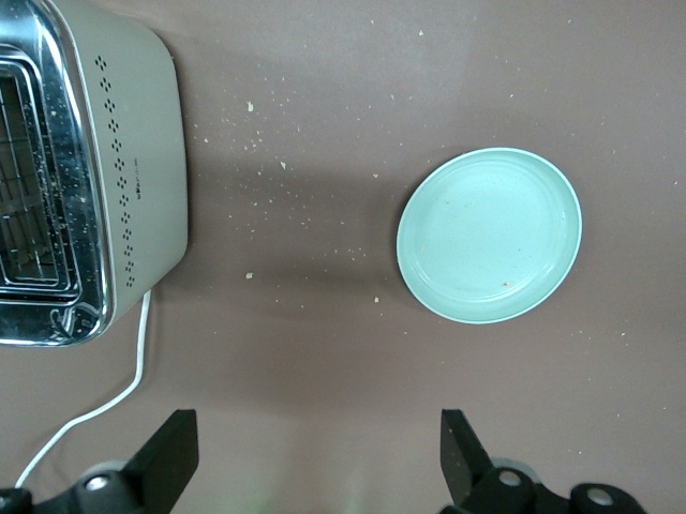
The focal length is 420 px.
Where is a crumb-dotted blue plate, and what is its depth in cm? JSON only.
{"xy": [489, 230], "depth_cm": 46.4}
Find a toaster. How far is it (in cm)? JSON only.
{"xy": [93, 200], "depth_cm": 27.2}
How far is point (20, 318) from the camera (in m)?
0.298
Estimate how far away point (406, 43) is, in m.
0.400
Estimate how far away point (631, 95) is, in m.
0.417
